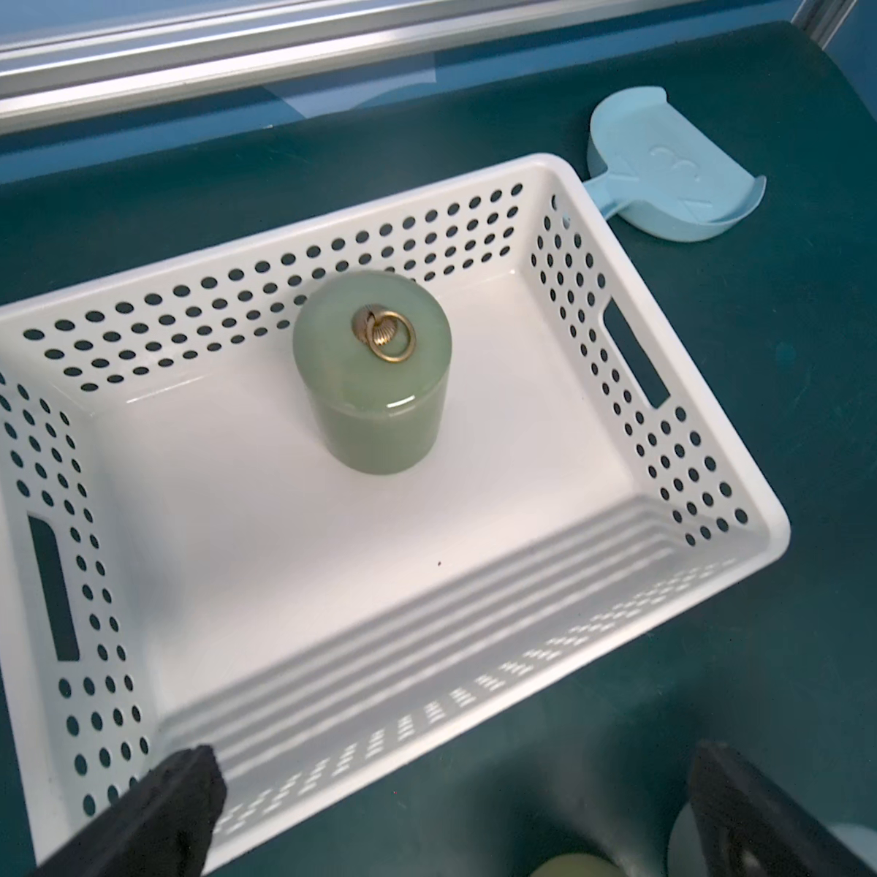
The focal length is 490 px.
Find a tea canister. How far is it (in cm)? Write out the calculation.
Location: (373, 372)
Opposite edges: (299, 372), (448, 372)
Apparent size = 448 − 299 = 149 px
Actual size ≈ 7.0 cm
Depth = focal length × actual size / apparent size = 490 × 7.0 / 149 = 23.0 cm
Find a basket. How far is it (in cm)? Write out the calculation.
Location: (753, 493)
Opposite edges: (280, 228), (429, 750)
Apparent size = √((429 − 280)² + (750 − 228)²) = 543 px
Actual size ≈ 25.3 cm
Depth = focal length × actual size / apparent size = 490 × 25.3 / 543 = 22.8 cm
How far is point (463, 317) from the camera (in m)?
0.345
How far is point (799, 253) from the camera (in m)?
0.397
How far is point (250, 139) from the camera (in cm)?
38.5
